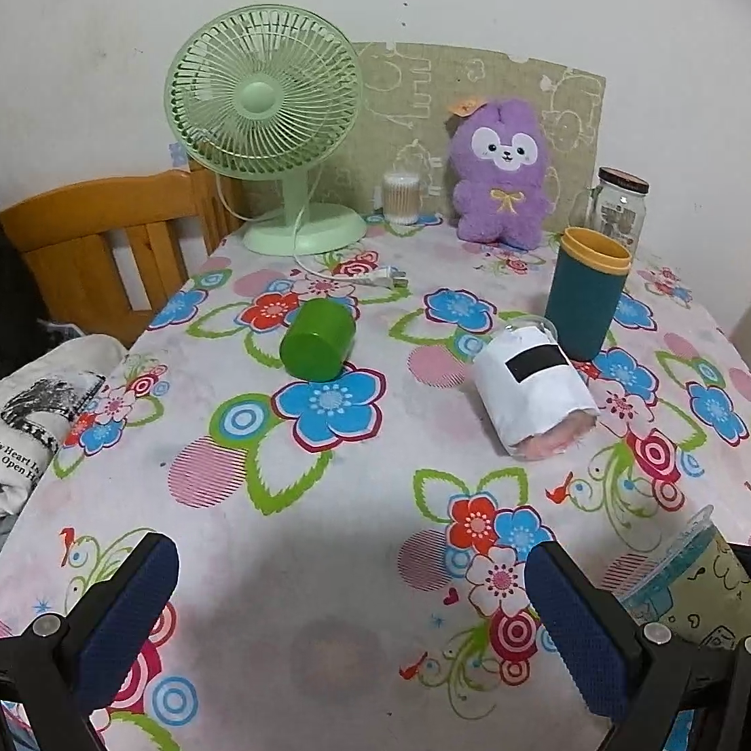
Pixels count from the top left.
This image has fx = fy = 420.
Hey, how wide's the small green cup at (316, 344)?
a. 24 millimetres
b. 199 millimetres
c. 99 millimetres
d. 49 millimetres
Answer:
d
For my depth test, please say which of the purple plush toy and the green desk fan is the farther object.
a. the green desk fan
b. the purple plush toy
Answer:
b
